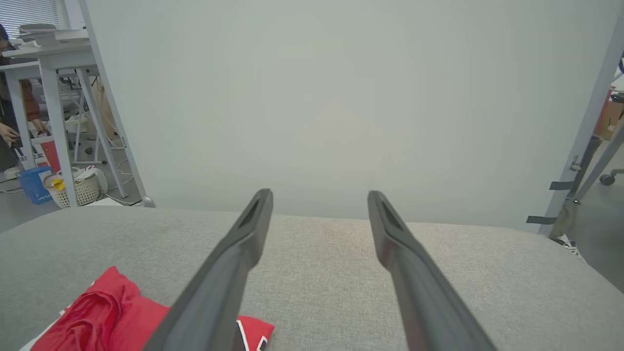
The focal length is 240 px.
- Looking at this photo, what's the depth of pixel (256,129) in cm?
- 56 centimetres
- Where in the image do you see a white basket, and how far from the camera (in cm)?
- (85,190), 113 centimetres
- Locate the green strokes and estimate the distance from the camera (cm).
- I can't tell, because I don't see any green strokes.
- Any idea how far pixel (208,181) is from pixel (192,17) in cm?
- 38 centimetres
